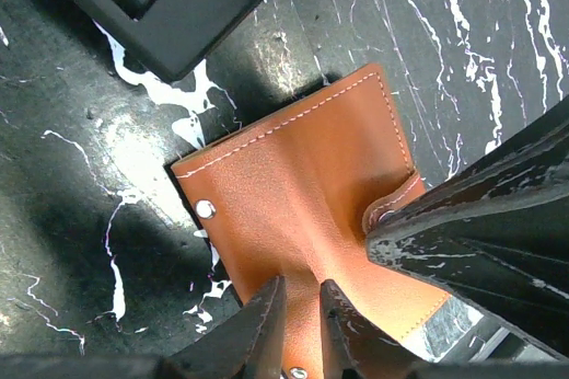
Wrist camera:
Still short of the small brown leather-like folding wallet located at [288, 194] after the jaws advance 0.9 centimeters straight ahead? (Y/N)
Y
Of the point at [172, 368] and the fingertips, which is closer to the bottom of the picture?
the point at [172, 368]
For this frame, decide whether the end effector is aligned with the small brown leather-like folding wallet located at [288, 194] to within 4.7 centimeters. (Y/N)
Y
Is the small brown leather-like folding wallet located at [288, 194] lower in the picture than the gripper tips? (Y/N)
N
